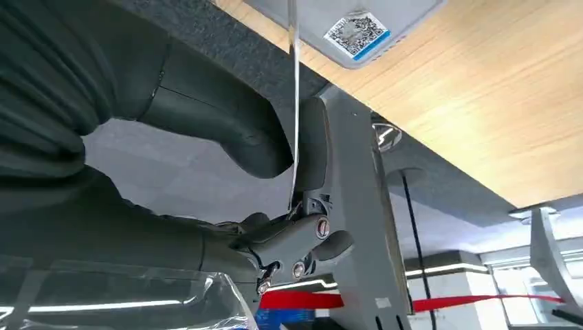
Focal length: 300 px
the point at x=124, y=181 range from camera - 2.07 m
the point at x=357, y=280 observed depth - 0.92 m
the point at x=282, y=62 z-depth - 1.19 m
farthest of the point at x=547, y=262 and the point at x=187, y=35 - The point at x=547, y=262
